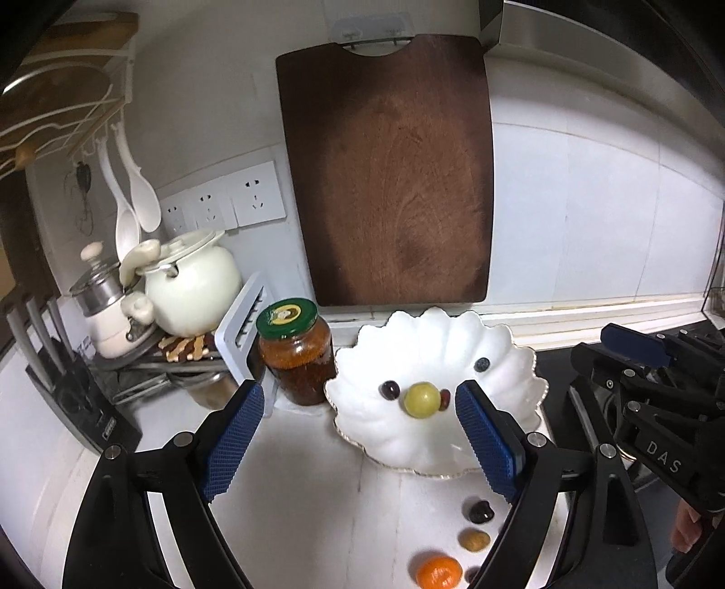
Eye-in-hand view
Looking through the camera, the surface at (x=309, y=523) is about 0.247 m away.
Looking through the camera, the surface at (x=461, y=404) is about 0.106 m away.
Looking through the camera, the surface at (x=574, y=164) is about 0.286 m away.
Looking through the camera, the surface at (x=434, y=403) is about 0.333 m away.
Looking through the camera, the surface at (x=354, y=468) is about 0.307 m away.
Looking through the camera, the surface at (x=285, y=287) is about 0.472 m away.
